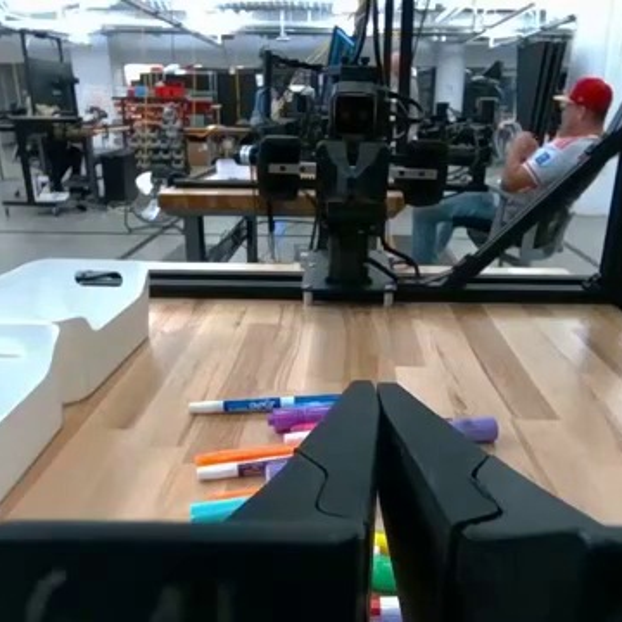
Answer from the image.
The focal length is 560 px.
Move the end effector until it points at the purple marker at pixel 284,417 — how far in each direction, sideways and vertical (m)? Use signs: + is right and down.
-0.050, +0.177

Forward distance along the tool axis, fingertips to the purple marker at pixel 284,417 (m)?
0.303

